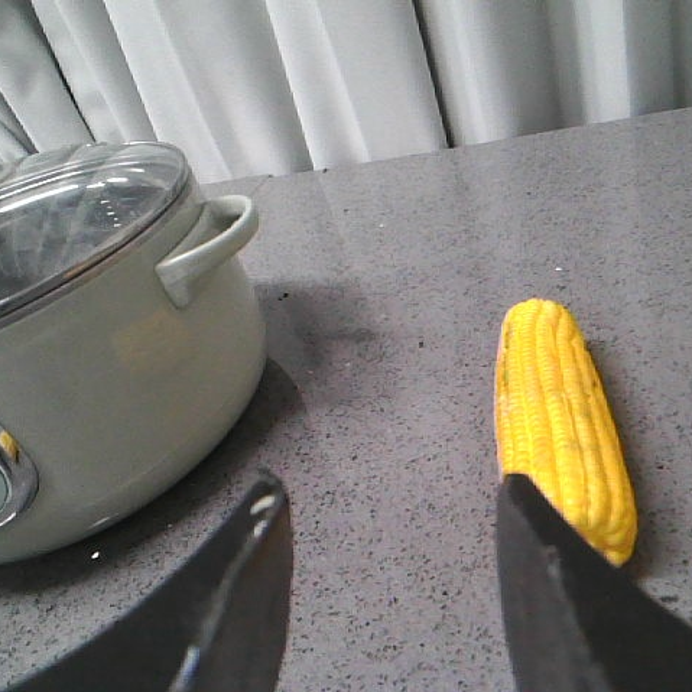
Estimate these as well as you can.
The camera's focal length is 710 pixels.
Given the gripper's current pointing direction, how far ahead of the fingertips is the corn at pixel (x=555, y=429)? 15.1 cm
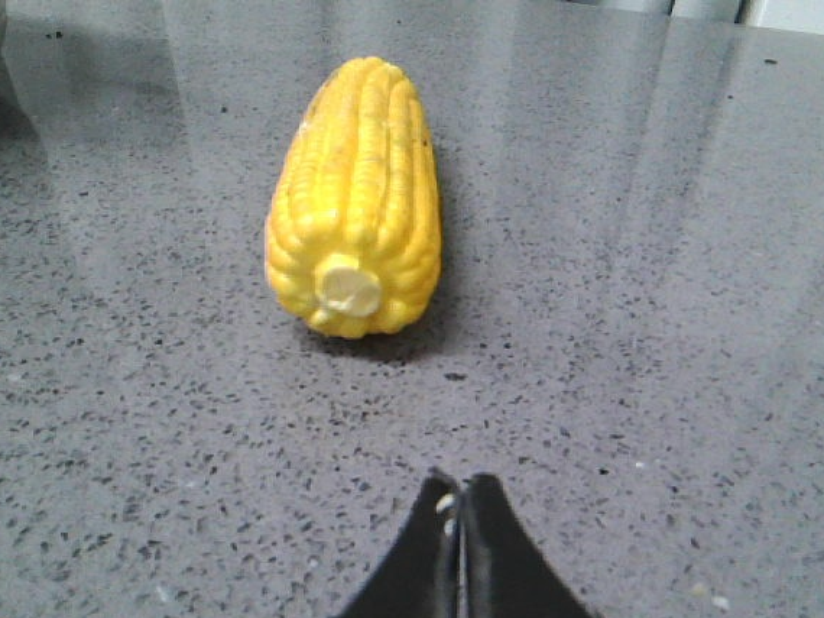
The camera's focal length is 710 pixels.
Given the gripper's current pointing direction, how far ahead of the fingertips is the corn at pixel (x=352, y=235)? 8.0 cm
